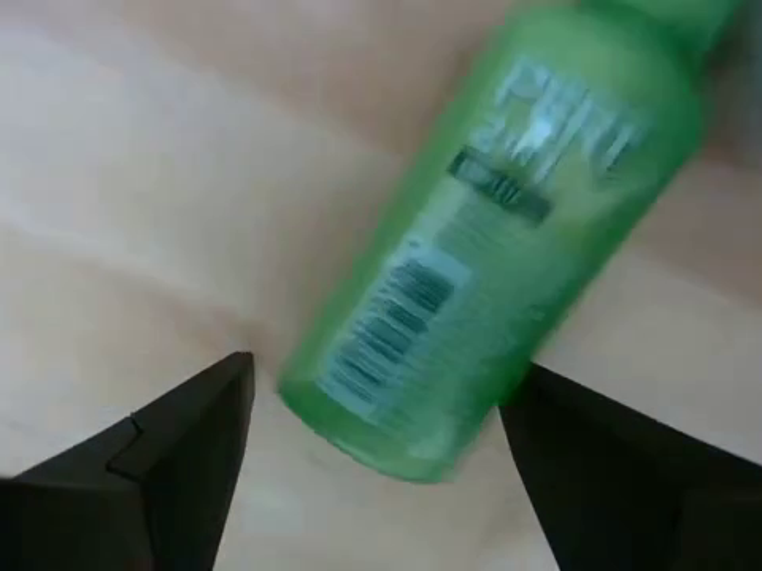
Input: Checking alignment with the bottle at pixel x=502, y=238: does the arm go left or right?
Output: right
